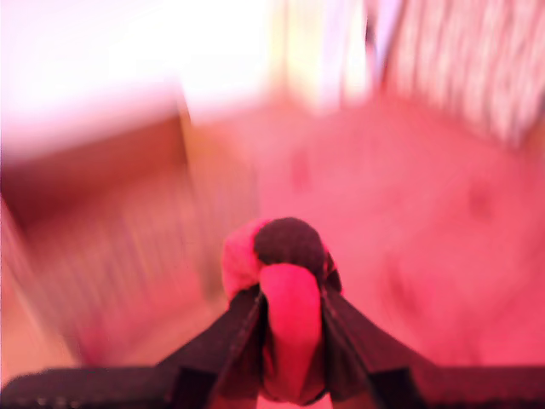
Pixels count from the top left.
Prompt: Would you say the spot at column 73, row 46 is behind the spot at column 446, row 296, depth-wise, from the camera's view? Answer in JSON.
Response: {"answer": true}

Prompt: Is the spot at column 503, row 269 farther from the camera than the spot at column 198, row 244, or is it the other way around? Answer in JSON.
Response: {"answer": "spot at column 503, row 269"}

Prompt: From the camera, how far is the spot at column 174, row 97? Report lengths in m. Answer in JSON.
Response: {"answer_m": 0.277}

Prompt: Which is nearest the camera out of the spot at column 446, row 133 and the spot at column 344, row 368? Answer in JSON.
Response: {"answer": "spot at column 344, row 368"}

